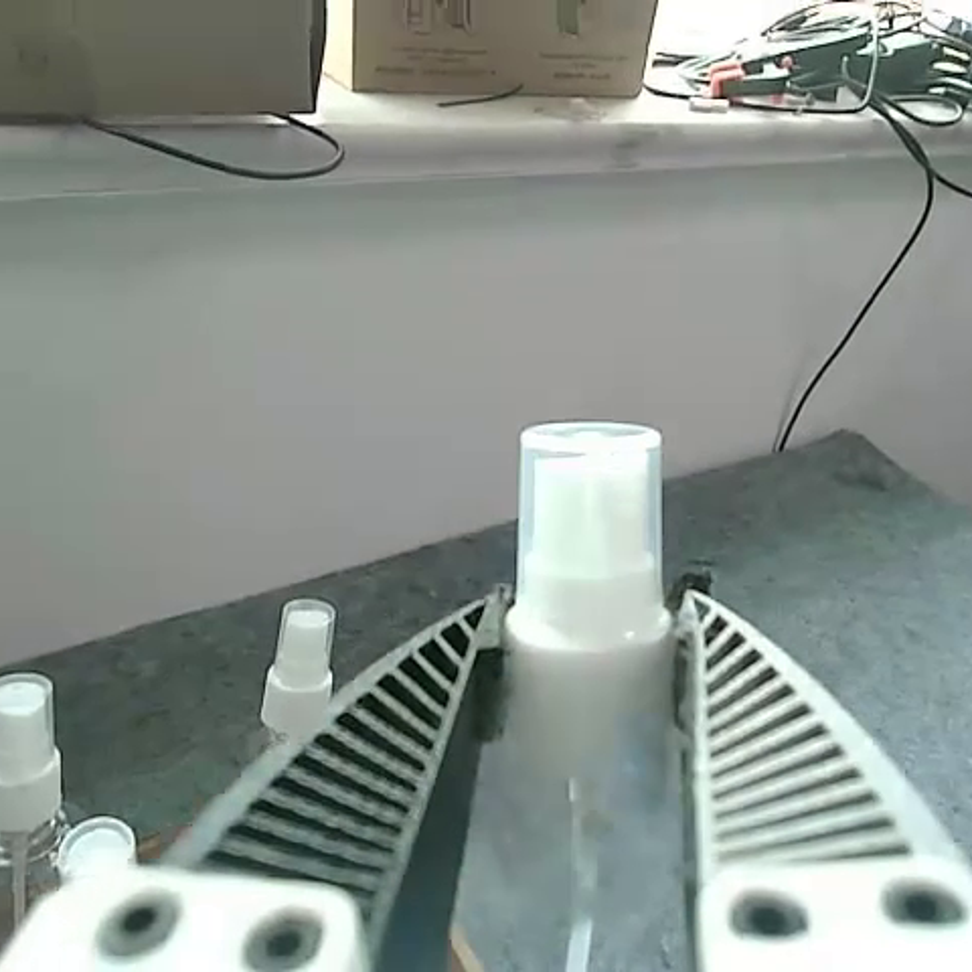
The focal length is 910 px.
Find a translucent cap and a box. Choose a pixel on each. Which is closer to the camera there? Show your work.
Translucent cap: pixel (19, 768), depth: about 26.2 cm
Box: pixel (29, 59), depth: about 32.2 cm
Compare the depths: 26.2 < 32.2
Closer to the camera: translucent cap
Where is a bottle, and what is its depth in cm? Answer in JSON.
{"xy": [19, 811], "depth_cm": 26.5}
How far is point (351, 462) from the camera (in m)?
0.53
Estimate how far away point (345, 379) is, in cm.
49.8
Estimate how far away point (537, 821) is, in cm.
13.2
